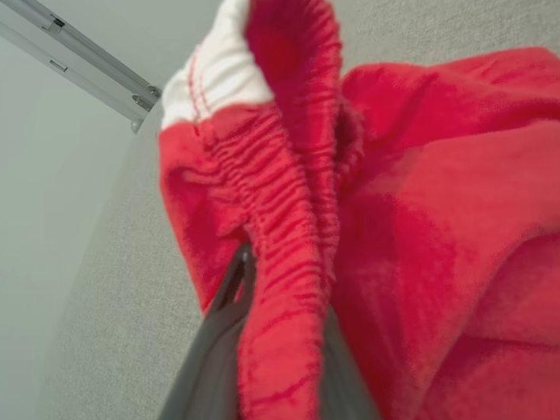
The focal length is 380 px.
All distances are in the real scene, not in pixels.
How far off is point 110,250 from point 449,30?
36.9 centimetres

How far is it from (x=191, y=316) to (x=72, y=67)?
82.2 centimetres

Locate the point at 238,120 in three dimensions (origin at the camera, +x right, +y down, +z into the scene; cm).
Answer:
(-0.9, -1.8, 7.9)

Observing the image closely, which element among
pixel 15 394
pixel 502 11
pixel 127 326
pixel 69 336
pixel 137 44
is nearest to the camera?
pixel 502 11

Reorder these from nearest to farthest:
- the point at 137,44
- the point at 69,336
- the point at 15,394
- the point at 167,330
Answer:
the point at 167,330 < the point at 69,336 < the point at 15,394 < the point at 137,44

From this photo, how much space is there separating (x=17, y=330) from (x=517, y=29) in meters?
0.869

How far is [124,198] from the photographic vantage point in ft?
1.469

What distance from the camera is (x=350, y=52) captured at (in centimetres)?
28.5

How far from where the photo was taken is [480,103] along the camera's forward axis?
13.4cm

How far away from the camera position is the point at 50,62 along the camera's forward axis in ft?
2.658

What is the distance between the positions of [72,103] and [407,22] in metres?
0.804

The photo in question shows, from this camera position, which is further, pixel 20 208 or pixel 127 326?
pixel 20 208

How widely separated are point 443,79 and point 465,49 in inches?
3.90

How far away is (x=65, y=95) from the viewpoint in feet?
2.710

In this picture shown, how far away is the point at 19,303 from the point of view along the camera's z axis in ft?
2.334

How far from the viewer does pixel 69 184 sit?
812 mm

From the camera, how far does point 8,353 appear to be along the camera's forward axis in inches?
27.01

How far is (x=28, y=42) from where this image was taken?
778 mm

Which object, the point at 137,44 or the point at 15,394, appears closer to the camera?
the point at 15,394

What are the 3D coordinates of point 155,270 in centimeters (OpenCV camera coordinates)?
(-10.6, 5.2, 32.2)

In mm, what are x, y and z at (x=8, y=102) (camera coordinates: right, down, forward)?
(-544, -217, 734)

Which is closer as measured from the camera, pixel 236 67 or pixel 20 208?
pixel 236 67

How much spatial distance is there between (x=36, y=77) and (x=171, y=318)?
2.490ft
